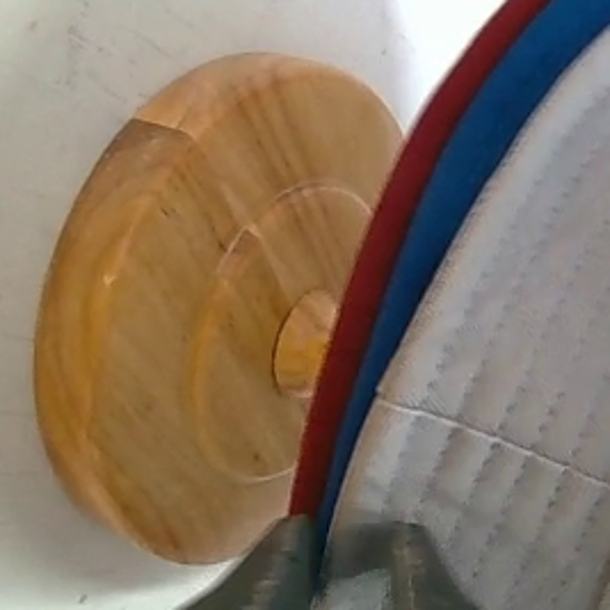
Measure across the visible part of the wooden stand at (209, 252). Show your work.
True span ≈ 13.3 cm
Edge pixels: (122, 534), (271, 56)
Apparent span = sqrt((271 - 122)^2 + (534 - 56)^2) = 501 px
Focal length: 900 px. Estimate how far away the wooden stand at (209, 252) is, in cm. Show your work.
Depth = focal length * true span / apparent span = 900 * 13.3 / 501 = 23.9 cm
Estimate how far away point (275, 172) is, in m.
0.24
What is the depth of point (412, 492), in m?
0.15
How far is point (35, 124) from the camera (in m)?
0.20
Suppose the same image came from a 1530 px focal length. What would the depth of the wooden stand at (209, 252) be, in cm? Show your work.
Depth = focal length * true span / apparent span = 1530 * 13.3 / 501 = 40.6 cm
